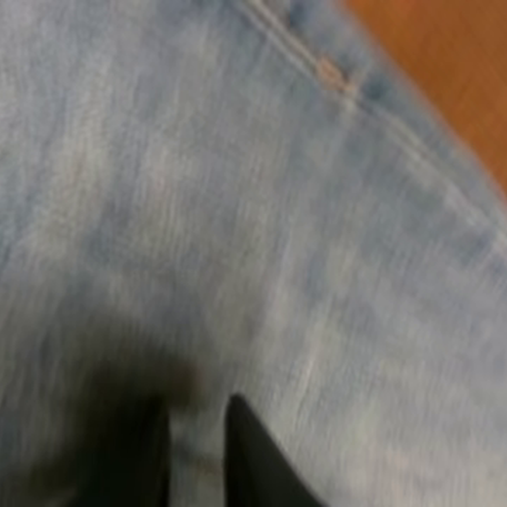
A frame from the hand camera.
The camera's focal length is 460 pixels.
side-to-side offset of the jeans at <107, 202> from fingertips
0.019 m left

fingertips to the jeans at <107, 202>, forward component along the approach axis only?
0.024 m

How far is the jeans at <107, 202> displaced vertically from the end effector's aim, in the end effector frame?
0.039 m up

